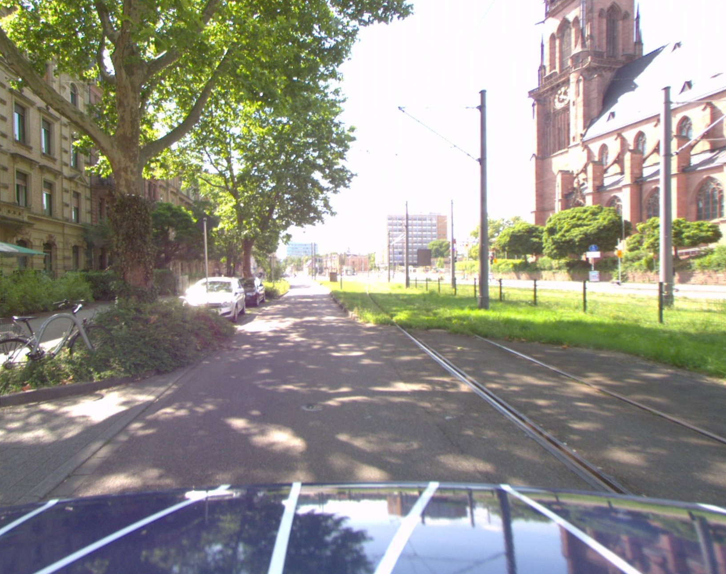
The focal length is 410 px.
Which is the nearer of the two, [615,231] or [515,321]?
[515,321]

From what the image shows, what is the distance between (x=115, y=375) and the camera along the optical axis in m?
5.39

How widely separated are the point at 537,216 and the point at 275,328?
72.4 metres

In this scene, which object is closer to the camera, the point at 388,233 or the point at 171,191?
the point at 171,191

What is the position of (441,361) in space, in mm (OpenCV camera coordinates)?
(1323, 1335, 7673)

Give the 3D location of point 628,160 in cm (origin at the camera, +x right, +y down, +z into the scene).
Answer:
(3157, -1552, 5546)

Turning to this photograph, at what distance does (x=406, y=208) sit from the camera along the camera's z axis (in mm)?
34280

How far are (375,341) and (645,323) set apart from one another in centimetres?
787

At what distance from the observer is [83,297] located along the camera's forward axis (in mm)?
16010

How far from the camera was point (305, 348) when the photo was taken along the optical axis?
8987 millimetres

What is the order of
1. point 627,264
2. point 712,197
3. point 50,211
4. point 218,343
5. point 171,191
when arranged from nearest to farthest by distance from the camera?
1. point 218,343
2. point 50,211
3. point 627,264
4. point 171,191
5. point 712,197

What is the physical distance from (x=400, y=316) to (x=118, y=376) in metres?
9.76

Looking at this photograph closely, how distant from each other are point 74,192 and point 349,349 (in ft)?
86.4

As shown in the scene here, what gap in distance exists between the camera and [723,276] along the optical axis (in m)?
33.7

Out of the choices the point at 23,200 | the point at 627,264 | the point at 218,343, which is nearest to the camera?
the point at 218,343

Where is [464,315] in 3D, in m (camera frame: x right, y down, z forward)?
(2.89, 0.85, 12.81)

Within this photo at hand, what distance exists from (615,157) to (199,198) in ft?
193

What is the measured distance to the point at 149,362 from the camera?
588 cm

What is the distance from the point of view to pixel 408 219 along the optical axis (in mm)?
34375

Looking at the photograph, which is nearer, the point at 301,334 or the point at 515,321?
the point at 301,334

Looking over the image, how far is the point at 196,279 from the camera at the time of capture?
34143mm

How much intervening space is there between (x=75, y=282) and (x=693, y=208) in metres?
59.3

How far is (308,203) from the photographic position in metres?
24.2
